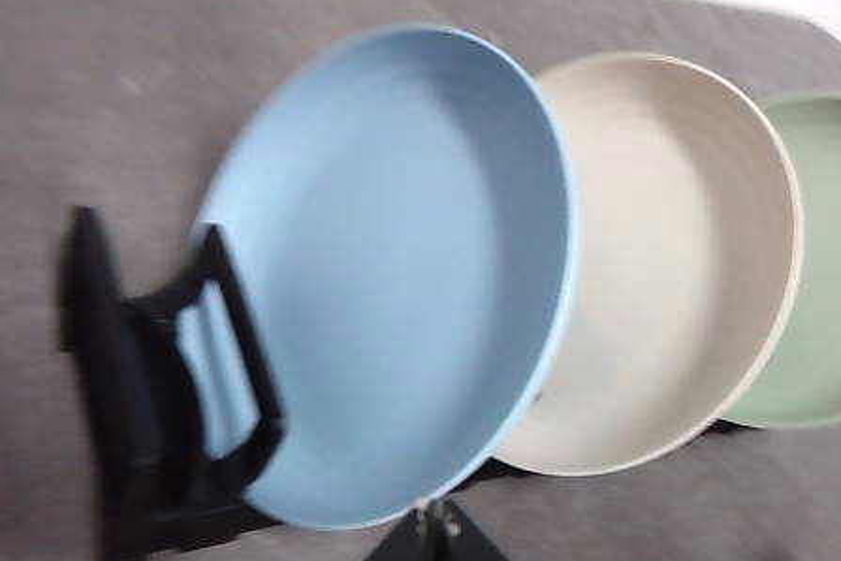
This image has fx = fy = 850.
Judging by the picture, is the cream-white plate near (682, 172) right of the gripper or left of it?
1. left
2. right
Answer:
2.
Which lateral direction should the end effector move to get clear of the blue plate near (390, 200)?
1. left
2. right
Answer:
2.
Does pushing the gripper 10 centimeters ahead make its fingertips overshoot the cream-white plate near (682, 172)?
1. Yes
2. No
Answer:
2.
